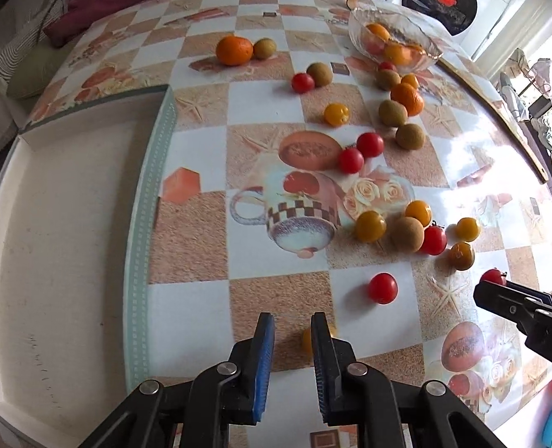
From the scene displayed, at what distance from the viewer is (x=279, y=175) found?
18.8 cm

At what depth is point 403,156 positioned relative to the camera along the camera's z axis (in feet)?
0.675

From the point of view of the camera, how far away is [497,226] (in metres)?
0.189

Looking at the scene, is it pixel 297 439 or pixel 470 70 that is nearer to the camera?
pixel 297 439

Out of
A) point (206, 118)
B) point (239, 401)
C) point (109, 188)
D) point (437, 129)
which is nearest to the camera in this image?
point (239, 401)

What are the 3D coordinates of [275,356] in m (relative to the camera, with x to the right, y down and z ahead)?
(-0.001, 0.081, 0.142)

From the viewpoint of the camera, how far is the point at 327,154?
0.649 feet

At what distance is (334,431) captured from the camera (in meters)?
0.121

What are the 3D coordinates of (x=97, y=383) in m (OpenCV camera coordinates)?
(-0.128, 0.104, 0.119)

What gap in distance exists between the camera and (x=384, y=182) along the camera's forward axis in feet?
0.632

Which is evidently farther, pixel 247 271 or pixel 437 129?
pixel 437 129

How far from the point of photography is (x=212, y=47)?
0.251m

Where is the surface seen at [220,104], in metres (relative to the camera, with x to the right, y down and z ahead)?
(-0.052, -0.110, 0.212)

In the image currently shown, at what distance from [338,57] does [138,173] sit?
255 millimetres

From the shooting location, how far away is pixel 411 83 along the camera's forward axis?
0.758 ft

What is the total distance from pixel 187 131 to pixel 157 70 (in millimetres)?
122

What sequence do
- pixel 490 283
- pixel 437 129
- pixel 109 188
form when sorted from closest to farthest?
pixel 490 283
pixel 109 188
pixel 437 129

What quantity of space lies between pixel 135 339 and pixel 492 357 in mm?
276

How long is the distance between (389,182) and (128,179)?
0.209 m

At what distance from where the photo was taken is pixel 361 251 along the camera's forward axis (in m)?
0.171

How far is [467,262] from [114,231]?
0.266 m

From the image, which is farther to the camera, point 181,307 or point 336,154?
point 336,154

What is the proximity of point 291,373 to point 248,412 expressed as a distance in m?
0.093
